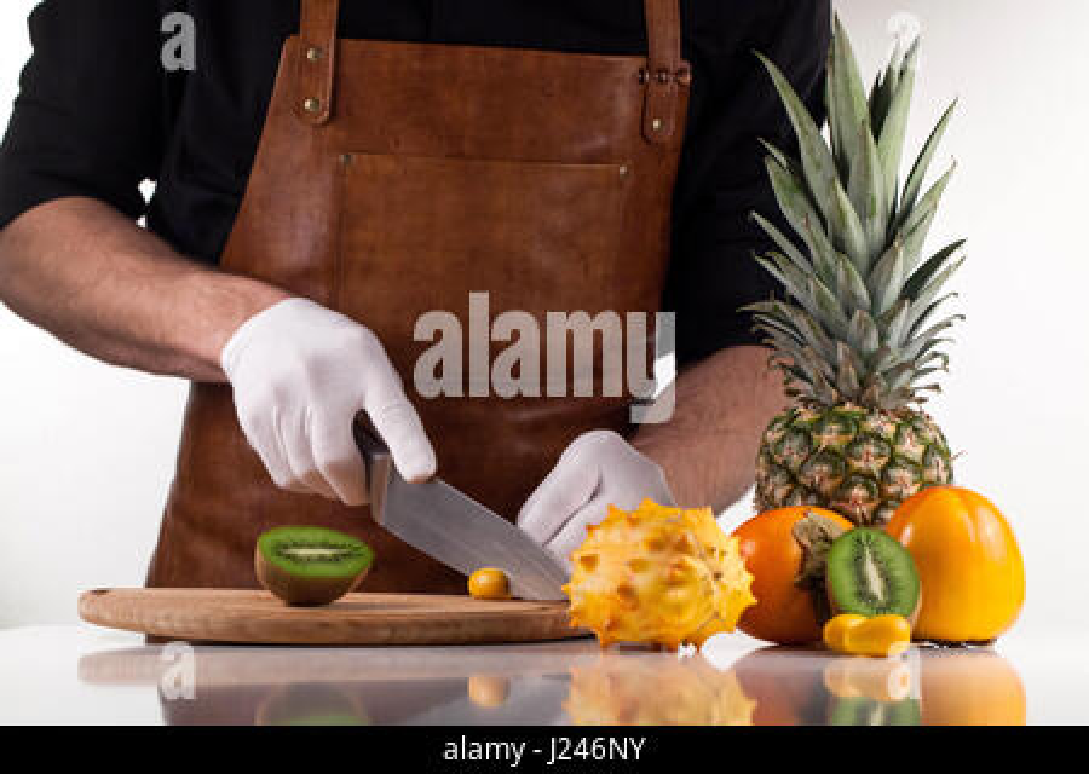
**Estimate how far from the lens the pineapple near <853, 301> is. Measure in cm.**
Approximately 128 cm.

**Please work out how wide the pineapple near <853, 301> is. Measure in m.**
Somewhere near 0.11 m.

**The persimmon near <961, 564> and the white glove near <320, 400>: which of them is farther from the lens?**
My answer is the white glove.

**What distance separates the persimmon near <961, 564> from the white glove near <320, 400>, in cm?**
Around 38 cm, point to point.

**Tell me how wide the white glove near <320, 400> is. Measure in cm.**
Just about 9 cm.

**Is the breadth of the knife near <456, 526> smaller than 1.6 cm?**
no

